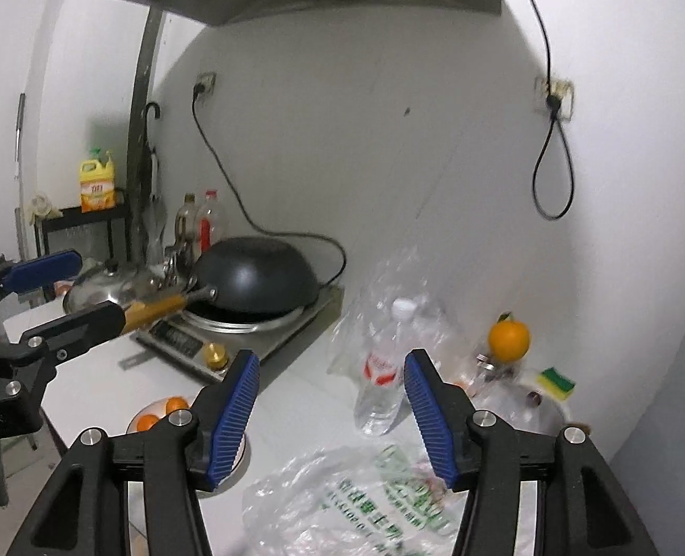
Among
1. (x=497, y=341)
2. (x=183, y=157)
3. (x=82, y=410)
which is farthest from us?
(x=183, y=157)

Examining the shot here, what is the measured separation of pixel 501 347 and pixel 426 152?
0.449 metres

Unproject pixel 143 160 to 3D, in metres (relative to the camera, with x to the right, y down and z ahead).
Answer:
(-0.739, -0.436, 0.975)

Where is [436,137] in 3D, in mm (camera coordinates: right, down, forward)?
(210, -309, 646)

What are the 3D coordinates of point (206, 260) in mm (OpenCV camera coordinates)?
(-290, -36, 646)

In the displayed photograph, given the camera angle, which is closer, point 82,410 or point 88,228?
point 82,410

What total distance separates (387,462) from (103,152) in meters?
1.291

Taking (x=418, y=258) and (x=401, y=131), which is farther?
(x=401, y=131)

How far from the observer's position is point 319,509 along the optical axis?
331 mm

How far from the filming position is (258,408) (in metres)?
0.495

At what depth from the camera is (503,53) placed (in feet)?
1.707

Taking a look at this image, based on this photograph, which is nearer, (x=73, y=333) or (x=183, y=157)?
(x=73, y=333)

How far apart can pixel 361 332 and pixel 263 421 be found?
224mm

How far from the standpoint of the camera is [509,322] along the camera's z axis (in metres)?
0.610

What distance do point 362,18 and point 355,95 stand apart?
0.225 meters

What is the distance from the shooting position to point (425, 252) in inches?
28.66

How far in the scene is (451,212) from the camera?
2.228ft

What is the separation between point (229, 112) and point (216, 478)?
1.002m

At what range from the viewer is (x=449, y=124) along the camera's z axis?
626 mm

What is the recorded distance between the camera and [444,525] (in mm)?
312

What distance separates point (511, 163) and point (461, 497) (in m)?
0.628

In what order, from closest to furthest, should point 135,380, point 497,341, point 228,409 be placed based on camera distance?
point 228,409 < point 135,380 < point 497,341

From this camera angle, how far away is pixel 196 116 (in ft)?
2.930
